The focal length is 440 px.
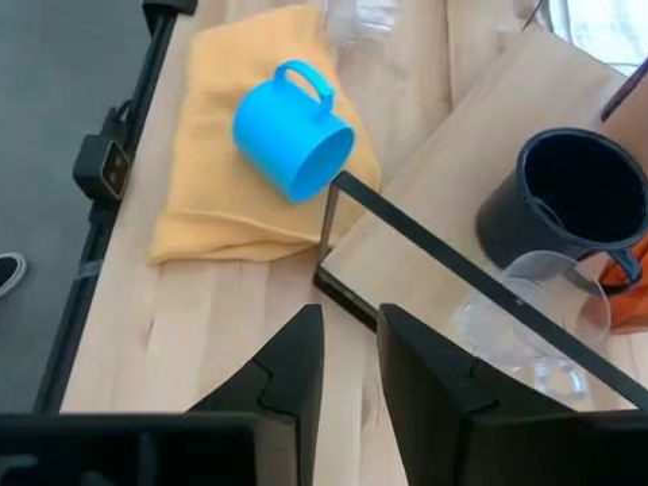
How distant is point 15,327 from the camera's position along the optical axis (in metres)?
1.129

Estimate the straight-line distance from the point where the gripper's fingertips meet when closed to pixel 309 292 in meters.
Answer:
0.293

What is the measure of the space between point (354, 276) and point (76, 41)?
1.652 m

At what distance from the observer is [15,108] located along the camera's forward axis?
1.390 m

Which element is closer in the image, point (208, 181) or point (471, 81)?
point (208, 181)

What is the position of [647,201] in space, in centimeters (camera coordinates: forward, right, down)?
(31.8, 23.3, -3.0)

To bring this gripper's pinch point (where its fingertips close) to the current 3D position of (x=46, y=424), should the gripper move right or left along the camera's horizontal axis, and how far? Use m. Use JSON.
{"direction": "left", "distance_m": 0.030}

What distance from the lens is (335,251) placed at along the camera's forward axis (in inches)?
14.60

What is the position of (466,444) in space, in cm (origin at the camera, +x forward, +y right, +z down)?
(6.5, 2.1, 3.0)

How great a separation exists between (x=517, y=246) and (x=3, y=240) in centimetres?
137.8

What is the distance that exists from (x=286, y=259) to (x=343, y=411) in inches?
5.60

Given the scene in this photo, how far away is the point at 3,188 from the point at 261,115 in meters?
1.279

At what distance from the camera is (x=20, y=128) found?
1.362 meters

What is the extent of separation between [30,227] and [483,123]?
1290mm

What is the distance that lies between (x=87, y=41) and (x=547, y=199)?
1.684 m

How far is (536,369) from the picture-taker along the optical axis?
0.306m

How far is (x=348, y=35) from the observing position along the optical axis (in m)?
0.506

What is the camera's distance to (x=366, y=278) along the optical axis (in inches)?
14.35

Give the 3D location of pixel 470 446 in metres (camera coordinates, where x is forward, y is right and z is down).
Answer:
(0.064, 0.021, 0.030)

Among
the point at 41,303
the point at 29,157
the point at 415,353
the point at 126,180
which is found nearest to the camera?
the point at 415,353

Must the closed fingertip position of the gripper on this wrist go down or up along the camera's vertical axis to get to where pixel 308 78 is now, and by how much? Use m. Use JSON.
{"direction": "up", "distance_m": 0.150}

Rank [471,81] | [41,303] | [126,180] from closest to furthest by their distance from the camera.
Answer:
[126,180], [471,81], [41,303]

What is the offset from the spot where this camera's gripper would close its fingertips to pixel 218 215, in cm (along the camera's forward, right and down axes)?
(26.1, -9.8, -4.3)

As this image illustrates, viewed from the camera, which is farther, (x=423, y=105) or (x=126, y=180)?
(x=423, y=105)

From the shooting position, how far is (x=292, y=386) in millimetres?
65

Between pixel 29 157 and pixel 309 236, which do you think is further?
pixel 29 157

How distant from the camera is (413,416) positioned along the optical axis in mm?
86
